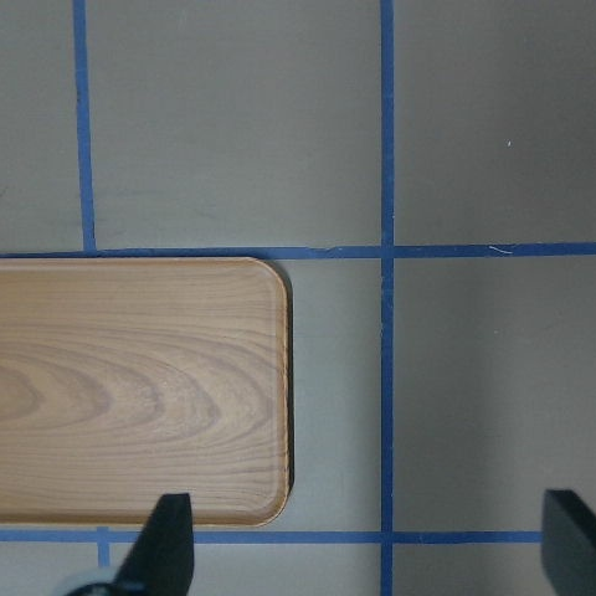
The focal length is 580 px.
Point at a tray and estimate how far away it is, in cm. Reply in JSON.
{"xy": [90, 388], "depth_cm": 48.2}
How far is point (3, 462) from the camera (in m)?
0.490
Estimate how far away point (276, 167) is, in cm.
46.4
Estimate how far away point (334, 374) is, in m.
0.477
